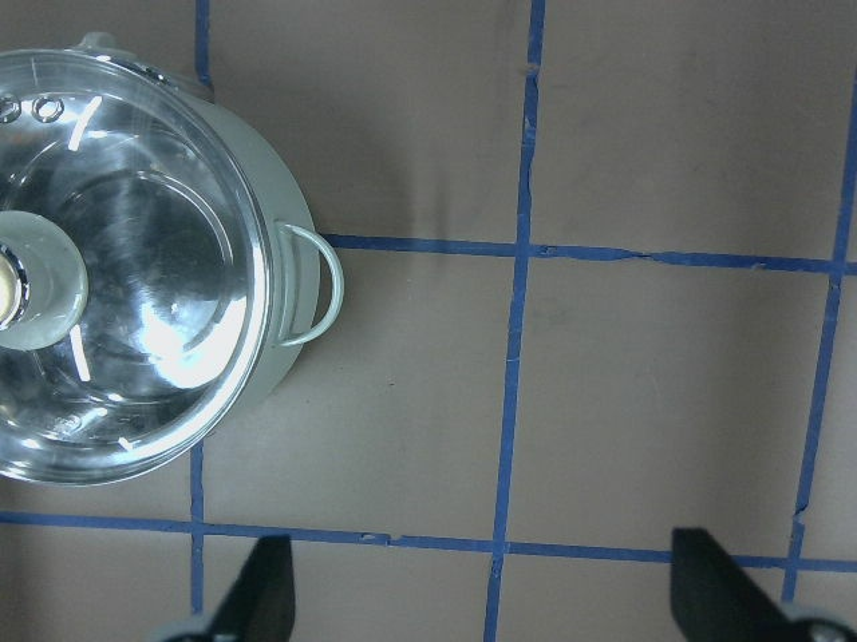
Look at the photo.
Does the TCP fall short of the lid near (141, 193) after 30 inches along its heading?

No.

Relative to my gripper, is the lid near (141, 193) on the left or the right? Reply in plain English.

Left.

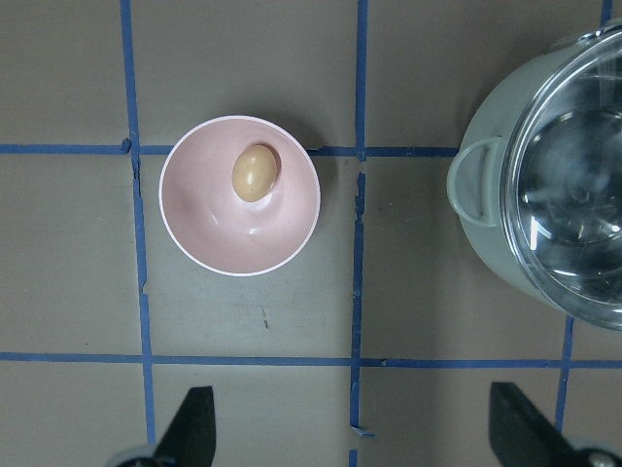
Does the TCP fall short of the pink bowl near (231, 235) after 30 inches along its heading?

No.

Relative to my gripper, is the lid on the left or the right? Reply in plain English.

Right.

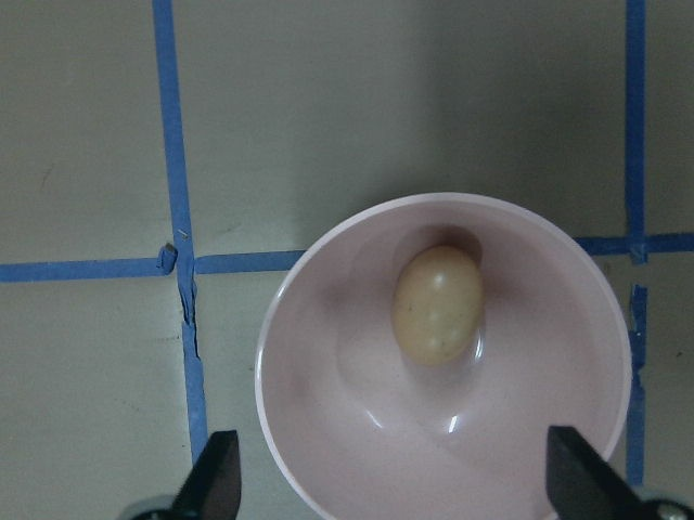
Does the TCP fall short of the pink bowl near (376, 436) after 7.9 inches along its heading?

No.

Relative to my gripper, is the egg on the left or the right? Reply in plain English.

Right.

